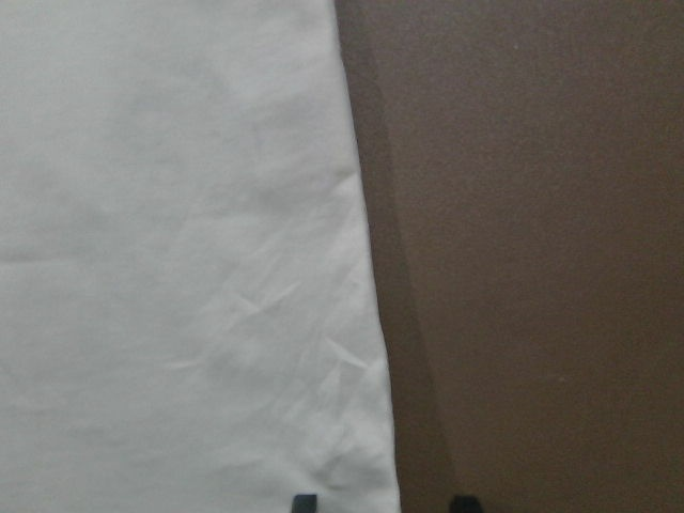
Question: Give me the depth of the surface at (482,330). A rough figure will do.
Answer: Somewhere near 15 cm.

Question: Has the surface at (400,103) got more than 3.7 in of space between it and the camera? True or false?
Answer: True

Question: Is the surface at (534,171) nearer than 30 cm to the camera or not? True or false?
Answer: True

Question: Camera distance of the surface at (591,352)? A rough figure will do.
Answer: Looks like 14 cm.

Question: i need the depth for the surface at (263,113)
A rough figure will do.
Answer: 16 cm.

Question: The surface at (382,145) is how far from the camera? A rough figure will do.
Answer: I'd say 15 cm.

